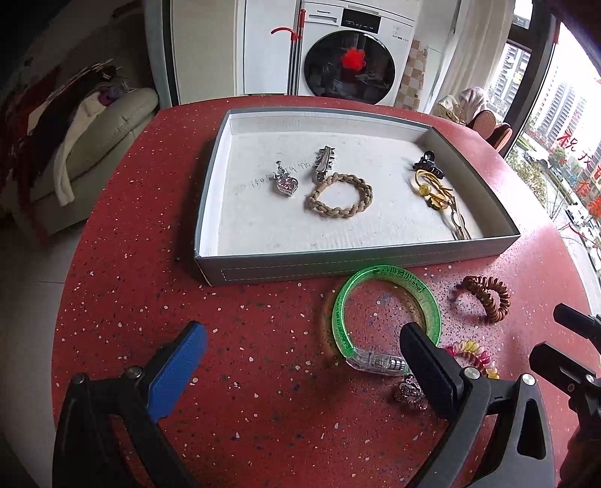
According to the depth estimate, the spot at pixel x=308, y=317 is 14.1 centimetres from the camera.
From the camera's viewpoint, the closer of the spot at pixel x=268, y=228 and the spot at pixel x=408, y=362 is the spot at pixel x=408, y=362.
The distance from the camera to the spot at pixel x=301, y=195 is 19.3 centimetres.
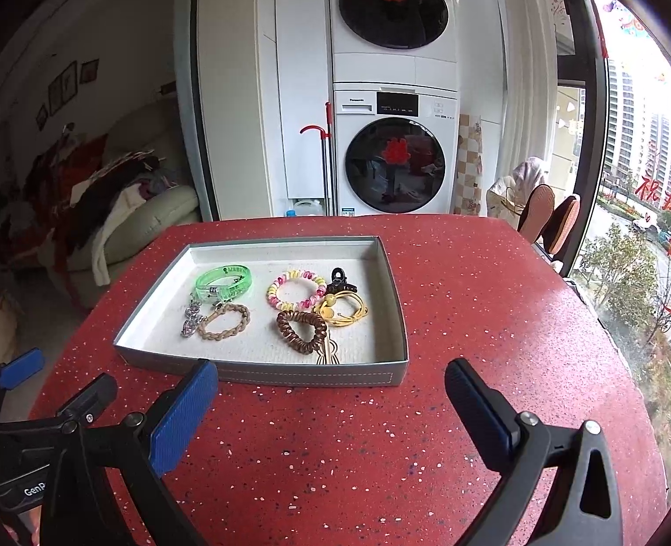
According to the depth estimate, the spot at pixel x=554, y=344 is 23.0 centimetres from the camera.
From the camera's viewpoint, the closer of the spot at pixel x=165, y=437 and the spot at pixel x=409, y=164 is the spot at pixel x=165, y=437.
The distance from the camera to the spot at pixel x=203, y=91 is 80.9 centimetres.
